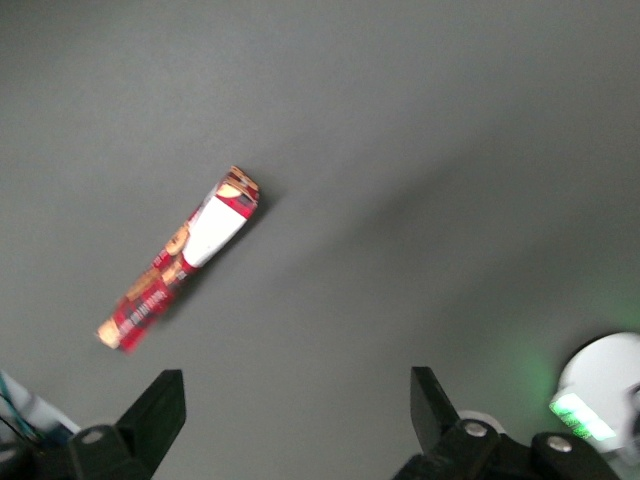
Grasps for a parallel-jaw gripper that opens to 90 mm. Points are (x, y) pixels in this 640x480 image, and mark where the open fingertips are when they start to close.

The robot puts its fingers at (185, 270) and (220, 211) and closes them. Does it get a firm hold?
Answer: No

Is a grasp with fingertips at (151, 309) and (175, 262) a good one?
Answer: No

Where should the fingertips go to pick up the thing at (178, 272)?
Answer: [[165, 233], [212, 273]]

